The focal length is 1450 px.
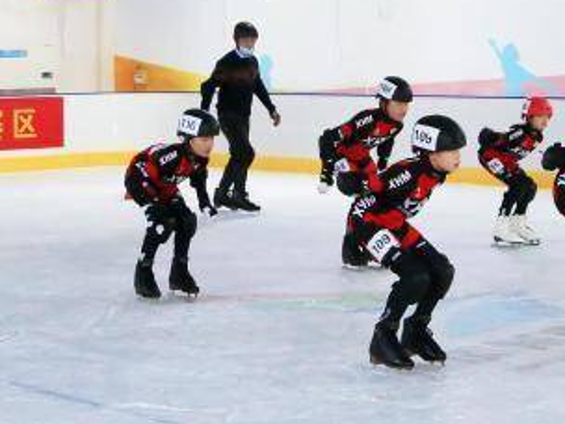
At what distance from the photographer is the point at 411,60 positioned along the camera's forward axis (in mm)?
17850

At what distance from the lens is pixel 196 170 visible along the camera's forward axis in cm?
808

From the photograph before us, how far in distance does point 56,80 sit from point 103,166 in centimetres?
391

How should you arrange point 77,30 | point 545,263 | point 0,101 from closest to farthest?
point 545,263
point 0,101
point 77,30

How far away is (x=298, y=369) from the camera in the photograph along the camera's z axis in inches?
243

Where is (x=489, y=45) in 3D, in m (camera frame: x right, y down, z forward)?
(2.44, -1.96, 17.02)

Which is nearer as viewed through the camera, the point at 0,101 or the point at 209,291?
the point at 209,291

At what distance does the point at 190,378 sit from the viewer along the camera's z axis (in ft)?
19.7

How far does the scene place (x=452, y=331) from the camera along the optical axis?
7011 millimetres

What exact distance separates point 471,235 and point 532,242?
0.83 meters

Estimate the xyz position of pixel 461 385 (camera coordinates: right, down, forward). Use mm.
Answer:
(716, 692, 5830)

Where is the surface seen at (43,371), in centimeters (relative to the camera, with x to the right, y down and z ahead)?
(-101, 67, 620)

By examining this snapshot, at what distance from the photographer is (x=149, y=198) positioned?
796 centimetres

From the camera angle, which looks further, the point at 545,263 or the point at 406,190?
the point at 545,263

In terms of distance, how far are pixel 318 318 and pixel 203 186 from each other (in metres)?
3.17

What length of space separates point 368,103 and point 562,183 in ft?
29.5

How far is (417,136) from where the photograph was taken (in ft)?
19.7

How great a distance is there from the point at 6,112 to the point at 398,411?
11.9m

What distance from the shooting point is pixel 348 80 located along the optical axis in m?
18.6

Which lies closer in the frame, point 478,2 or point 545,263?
point 545,263

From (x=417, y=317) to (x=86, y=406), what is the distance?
1516 mm

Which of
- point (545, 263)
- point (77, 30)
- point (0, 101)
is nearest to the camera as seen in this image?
point (545, 263)

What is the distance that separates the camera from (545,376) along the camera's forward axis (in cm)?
599
